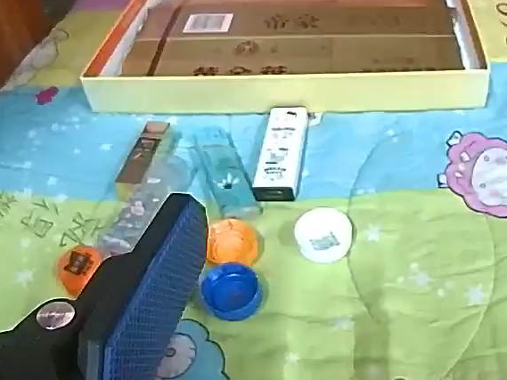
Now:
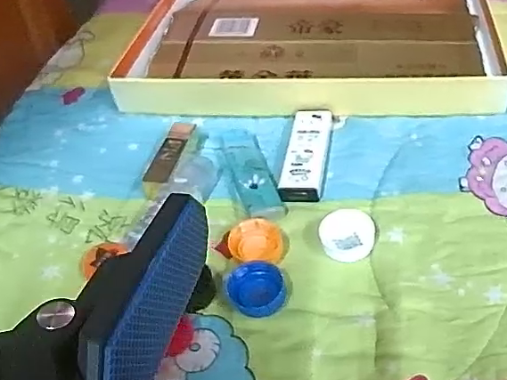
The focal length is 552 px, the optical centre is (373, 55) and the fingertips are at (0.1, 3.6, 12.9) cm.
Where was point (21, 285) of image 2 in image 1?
out of view
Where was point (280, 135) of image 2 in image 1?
[254, 133]
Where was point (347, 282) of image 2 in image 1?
[325, 284]
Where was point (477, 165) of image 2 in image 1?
[455, 160]
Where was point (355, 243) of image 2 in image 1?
[331, 243]
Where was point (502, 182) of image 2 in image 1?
[481, 179]
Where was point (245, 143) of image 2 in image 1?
[219, 142]
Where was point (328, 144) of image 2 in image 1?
[303, 142]
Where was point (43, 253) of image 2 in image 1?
[16, 257]
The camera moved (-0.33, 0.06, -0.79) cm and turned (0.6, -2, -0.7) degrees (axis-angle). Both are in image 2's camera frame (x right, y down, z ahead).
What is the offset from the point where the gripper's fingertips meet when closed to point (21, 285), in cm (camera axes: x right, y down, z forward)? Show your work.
Match in image 1: out of view, so can't triangulate
Estimated depth ~ 25.6 cm
Right of the camera ~ -20.7 cm
Down from the camera ~ 13.5 cm
From the fingertips = (right, down, depth) - fingertips = (-20.7, 13.5, 25.6) - (0.1, 3.6, 12.9) = (-20.8, 9.9, 12.7) cm
Between the fingers? no
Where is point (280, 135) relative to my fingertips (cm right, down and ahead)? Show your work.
Match in image 1: (254, 133)
Lens distortion: small
Corrected for the turn = (254, 133) rotated by (-0.6, 2, 0.7) degrees = (273, 137)
Shift in x = 273 - 280 = -7 px, too small to triangulate
Estimated depth ~ 37.9 cm
Right of the camera ~ -6.5 cm
Down from the camera ~ 5.6 cm
From the fingertips = (right, down, depth) - fingertips = (-6.5, 5.6, 37.9) - (0.1, 3.6, 12.9) = (-6.6, 2.0, 25.0) cm
Between the fingers? no
